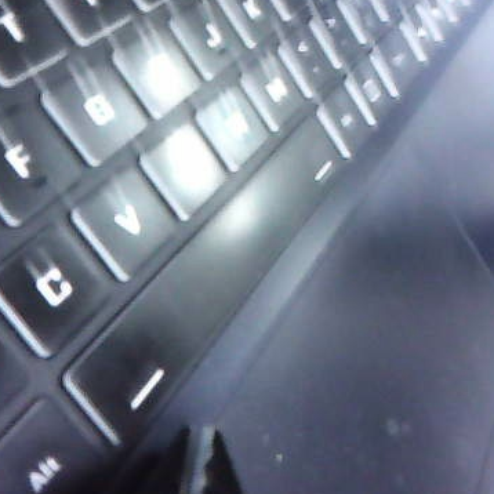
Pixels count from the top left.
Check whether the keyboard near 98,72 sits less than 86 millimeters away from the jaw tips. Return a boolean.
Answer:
true
